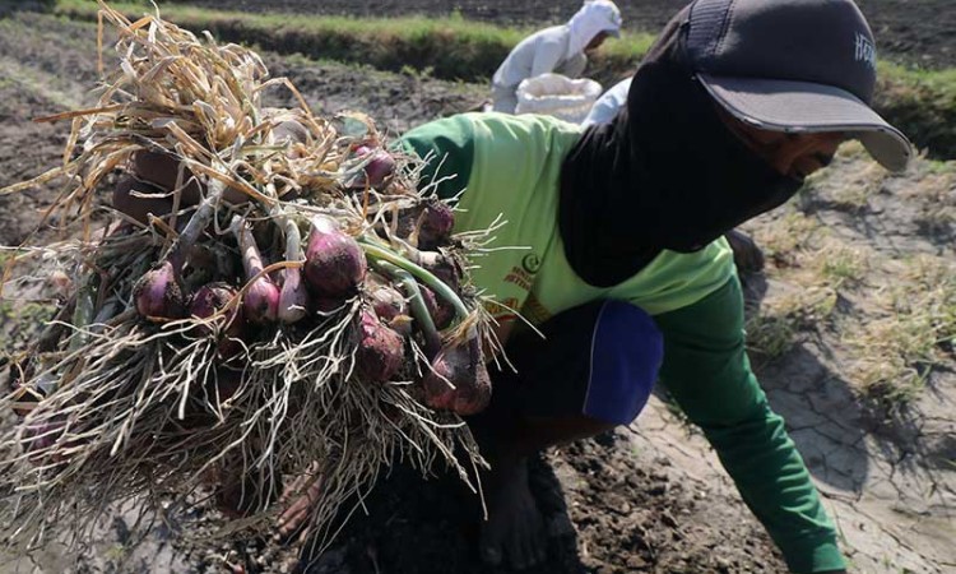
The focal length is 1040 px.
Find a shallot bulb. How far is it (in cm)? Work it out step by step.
Location: (259, 282)
Edges: (237, 216), (267, 322)
Size in the image = sqrt((267 - 237)^2 + (322 - 216)^2) = 110 px
True size ≈ 10.0 cm
Distance = focal length * true size / size in the image = 1040 * 10.0 / 110 = 94.5 cm
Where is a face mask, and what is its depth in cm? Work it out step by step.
Location: (659, 176)
Edges: (570, 260), (720, 120)
Size in the image = sqrt((720 - 570)^2 + (260 - 120)^2) = 205 px
True size ≈ 25.4 cm
Distance = focal length * true size / size in the image = 1040 * 25.4 / 205 = 128.9 cm
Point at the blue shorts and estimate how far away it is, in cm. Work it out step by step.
Location: (583, 364)
Edges: (492, 388), (663, 343)
Size in the image = sqrt((663 - 492)^2 + (388 - 343)^2) = 177 px
True size ≈ 23.6 cm
Distance = focal length * true size / size in the image = 1040 * 23.6 / 177 = 138.7 cm
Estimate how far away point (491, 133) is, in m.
1.341
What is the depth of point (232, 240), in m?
0.994
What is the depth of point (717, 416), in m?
1.433
